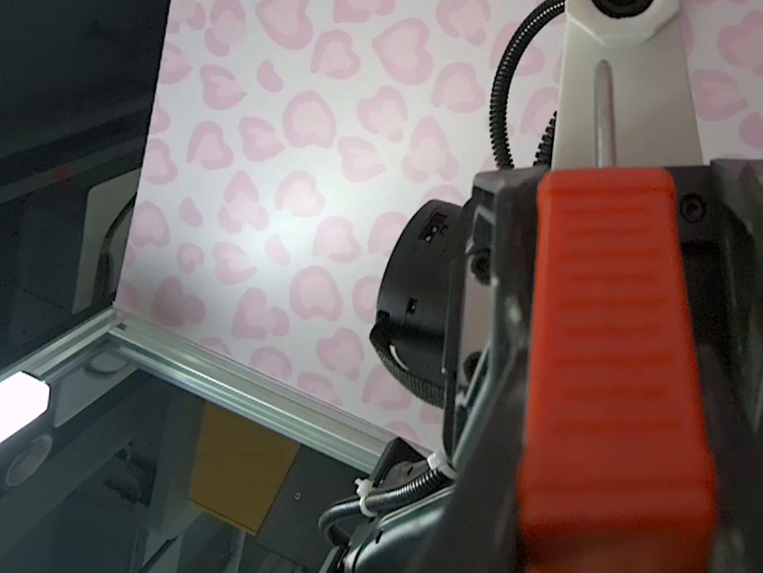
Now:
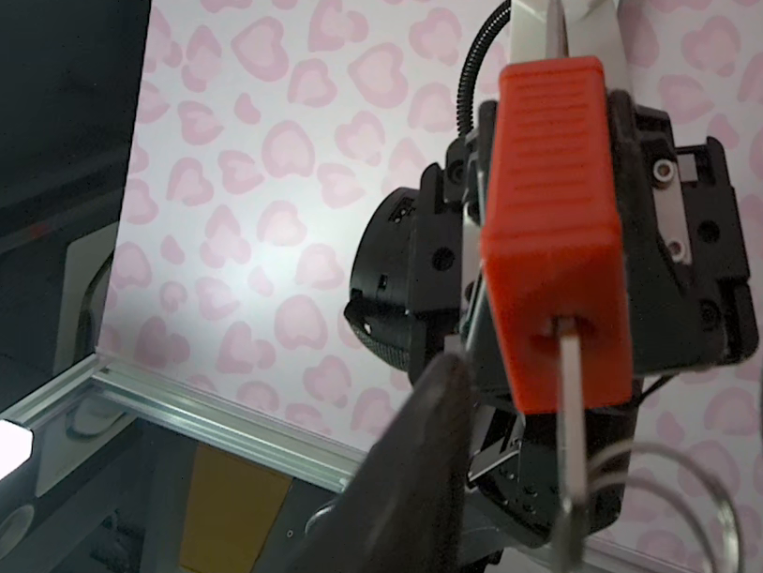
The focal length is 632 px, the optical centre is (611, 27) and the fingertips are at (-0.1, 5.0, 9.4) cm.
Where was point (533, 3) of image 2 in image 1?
[591, 23]
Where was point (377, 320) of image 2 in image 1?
[403, 342]
